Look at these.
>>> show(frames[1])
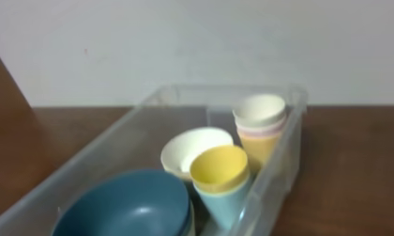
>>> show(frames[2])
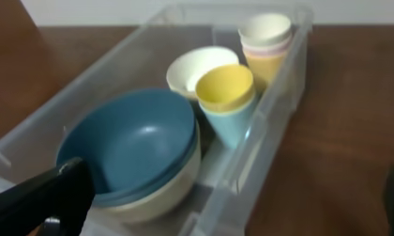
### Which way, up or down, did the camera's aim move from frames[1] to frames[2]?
down

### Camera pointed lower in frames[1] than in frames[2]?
no

